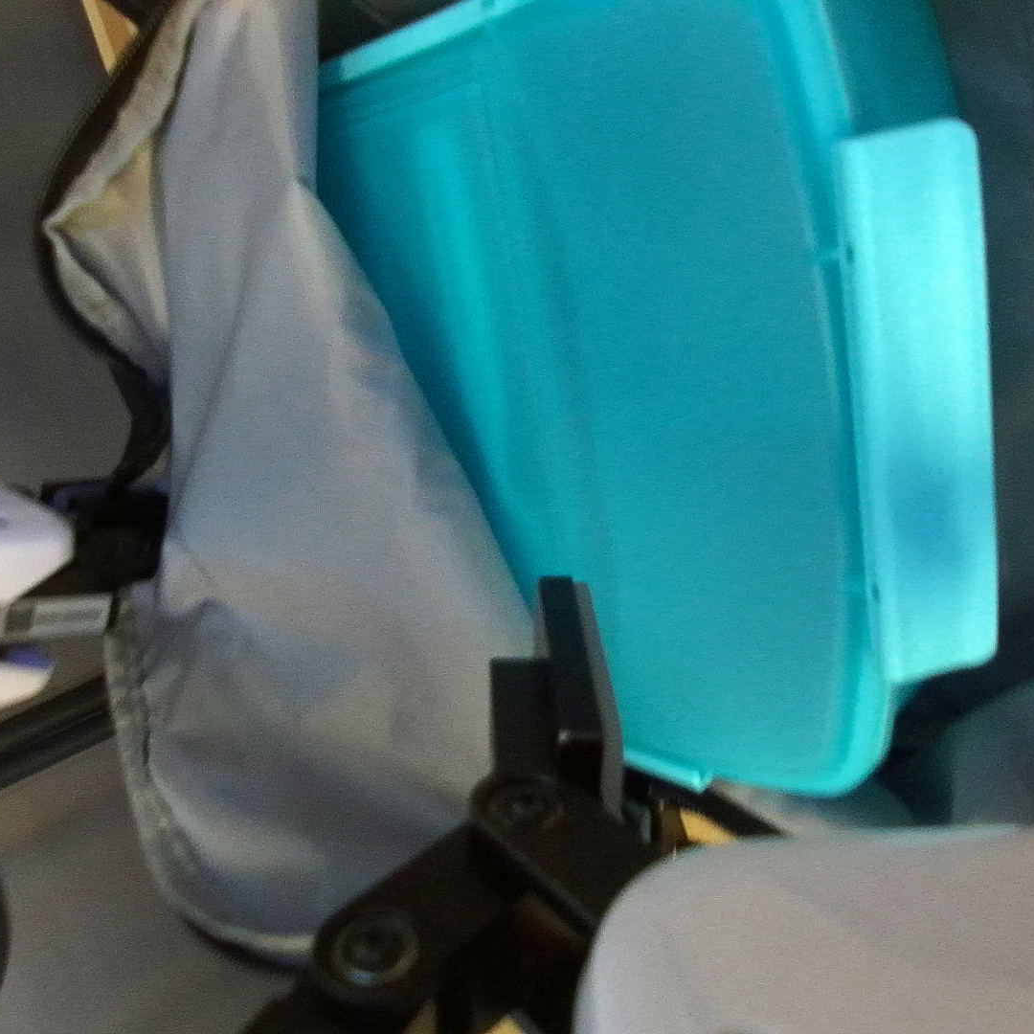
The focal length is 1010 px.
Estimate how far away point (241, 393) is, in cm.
28.1
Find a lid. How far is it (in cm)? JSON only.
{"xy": [649, 185], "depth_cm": 20.8}
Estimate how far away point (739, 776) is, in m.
0.25
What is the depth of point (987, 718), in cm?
28.3
